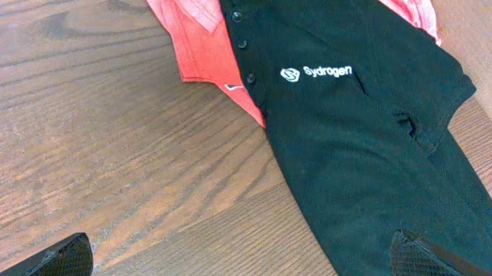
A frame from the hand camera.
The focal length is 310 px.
Operator: How far ahead of the fingertips is the black polo shirt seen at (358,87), measured along the gripper's pointing direction?
Robot: 28.2 centimetres
Operator: Left or right: which way must the jaws travel to line up with the black polo shirt?
Robot: right
